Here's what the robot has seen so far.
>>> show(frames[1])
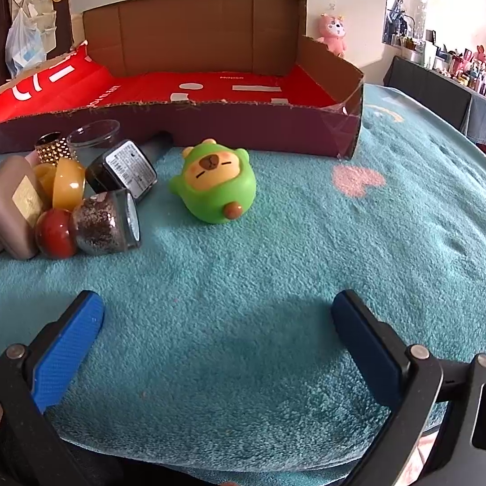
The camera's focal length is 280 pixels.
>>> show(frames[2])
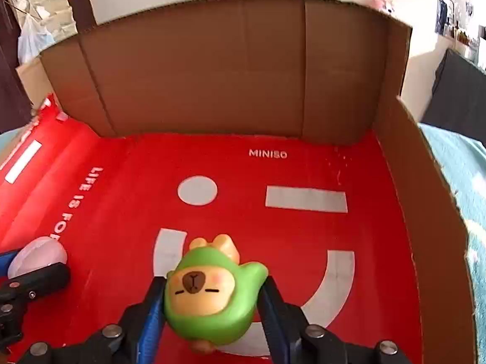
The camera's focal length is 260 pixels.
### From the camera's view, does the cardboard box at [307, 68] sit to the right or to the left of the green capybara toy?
right

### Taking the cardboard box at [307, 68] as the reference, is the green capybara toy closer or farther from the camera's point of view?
closer

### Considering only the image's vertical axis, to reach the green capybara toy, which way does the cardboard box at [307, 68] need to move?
down

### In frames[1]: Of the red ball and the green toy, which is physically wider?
green toy

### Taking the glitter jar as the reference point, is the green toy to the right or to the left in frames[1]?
right

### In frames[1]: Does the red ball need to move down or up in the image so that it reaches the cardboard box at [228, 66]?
up

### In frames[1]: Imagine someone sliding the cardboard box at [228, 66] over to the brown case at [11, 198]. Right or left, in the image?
left

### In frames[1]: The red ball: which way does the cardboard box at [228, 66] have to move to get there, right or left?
left

